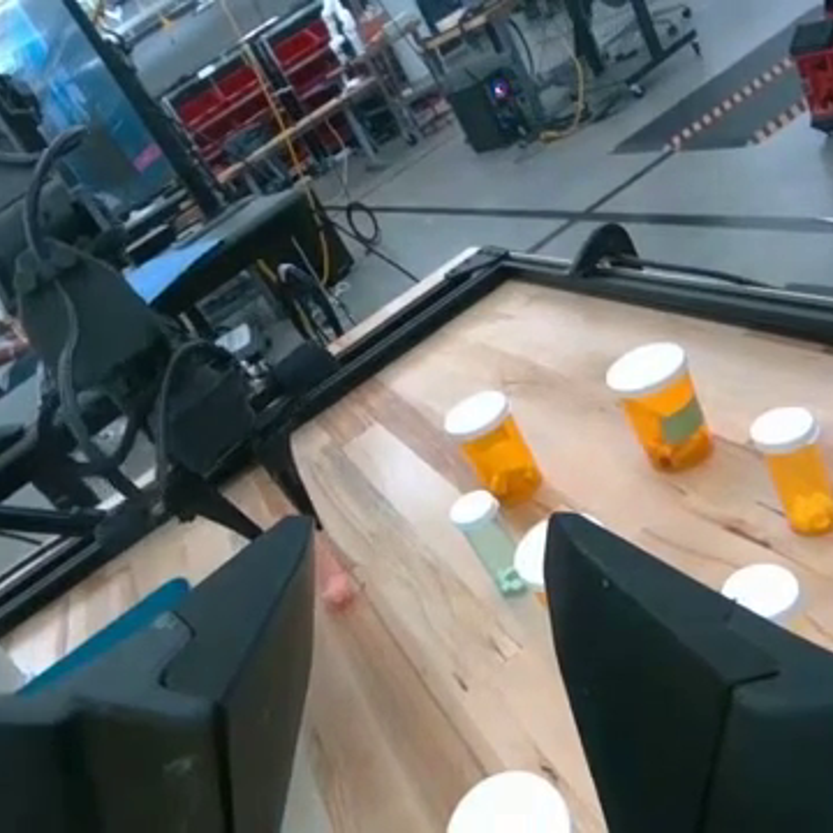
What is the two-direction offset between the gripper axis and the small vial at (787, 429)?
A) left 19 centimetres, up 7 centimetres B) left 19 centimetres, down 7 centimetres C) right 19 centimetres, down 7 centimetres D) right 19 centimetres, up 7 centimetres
C)
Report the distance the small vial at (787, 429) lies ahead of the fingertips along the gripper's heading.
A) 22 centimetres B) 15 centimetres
A)
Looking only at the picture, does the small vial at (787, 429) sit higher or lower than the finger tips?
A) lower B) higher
B)
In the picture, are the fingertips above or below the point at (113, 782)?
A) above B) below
A)
